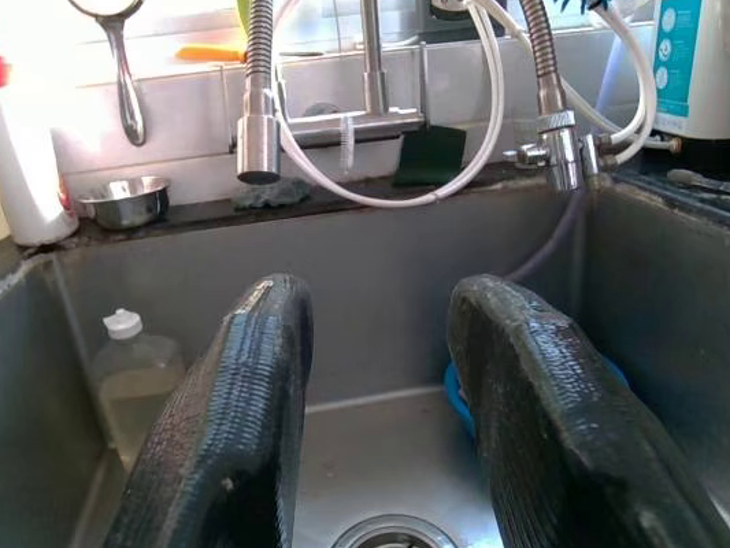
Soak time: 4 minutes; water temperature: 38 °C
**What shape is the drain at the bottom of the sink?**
The drain is round.

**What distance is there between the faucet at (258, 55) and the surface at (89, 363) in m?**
0.35

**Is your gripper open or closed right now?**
My gripper is open.

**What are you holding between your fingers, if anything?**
Nothing

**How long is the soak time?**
4 minutes

